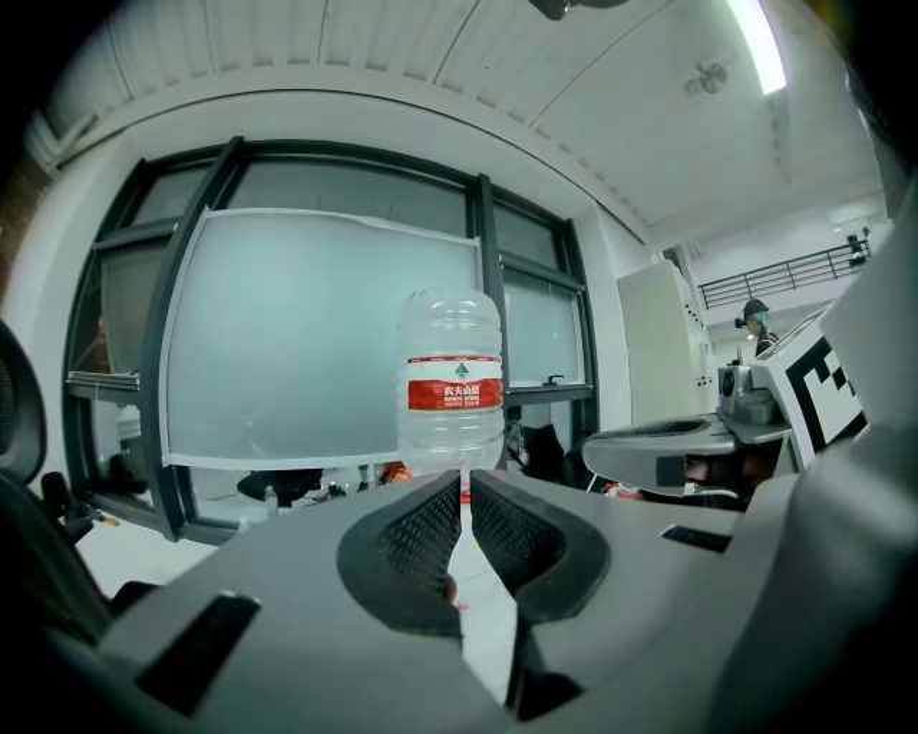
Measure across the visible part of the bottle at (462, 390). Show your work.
Real size ≈ 20.0 cm
Opposite edges: (398, 390), (501, 390)
Apparent size = 501 − 398 = 103 px
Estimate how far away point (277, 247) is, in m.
0.748
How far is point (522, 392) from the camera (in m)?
1.120
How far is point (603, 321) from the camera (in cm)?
139.4
